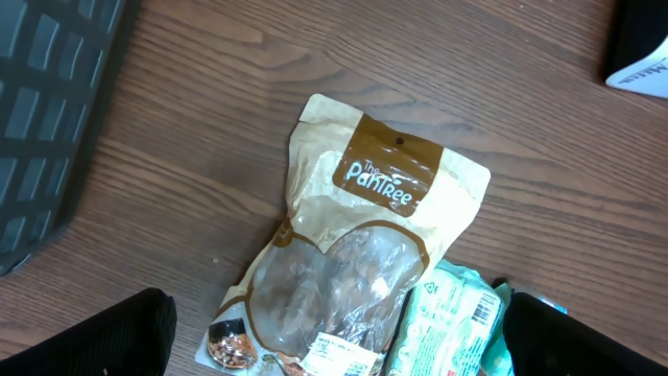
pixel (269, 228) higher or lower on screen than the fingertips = higher
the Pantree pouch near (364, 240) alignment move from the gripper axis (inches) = 1 to the right and 3 down
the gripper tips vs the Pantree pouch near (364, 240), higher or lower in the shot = lower
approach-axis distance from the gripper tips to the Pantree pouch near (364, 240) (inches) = 5
